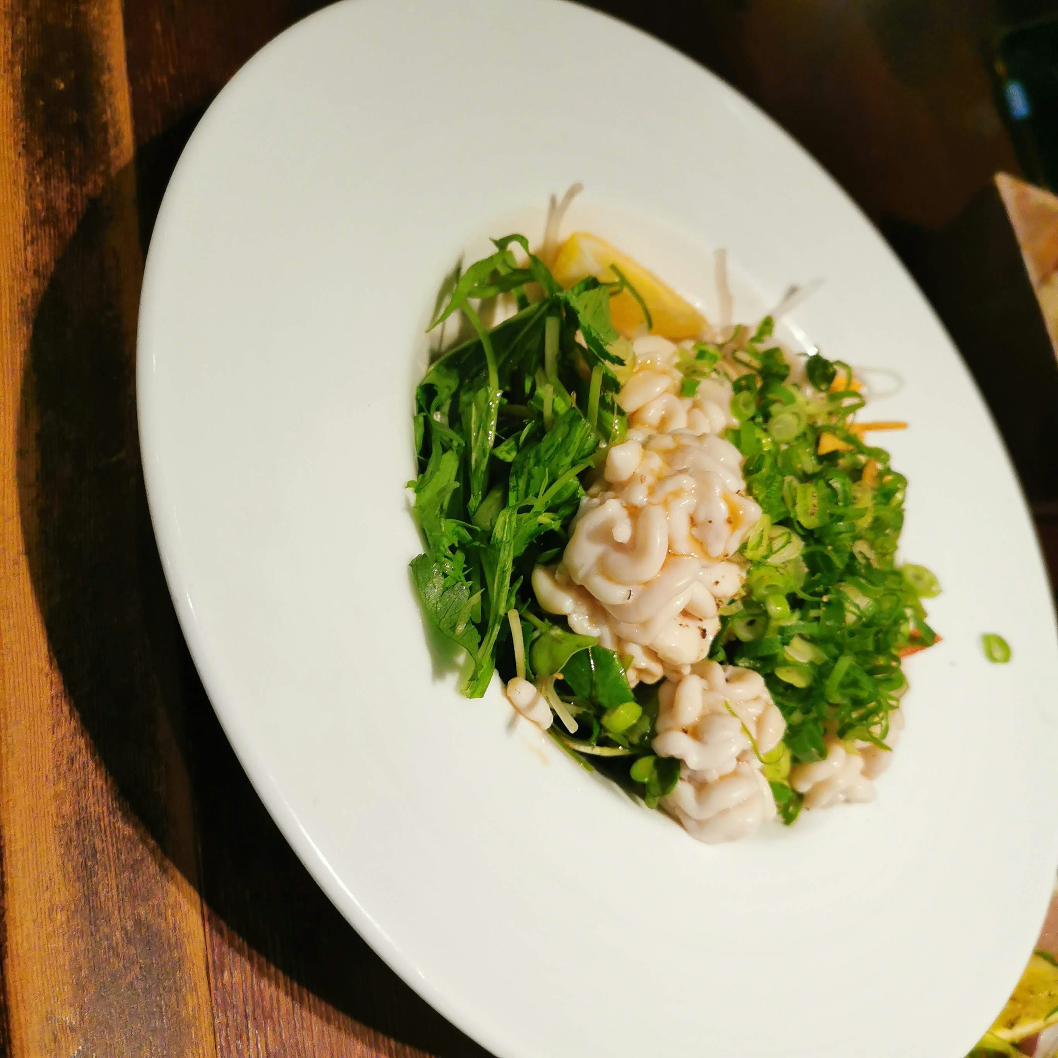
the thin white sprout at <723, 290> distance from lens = 299 mm
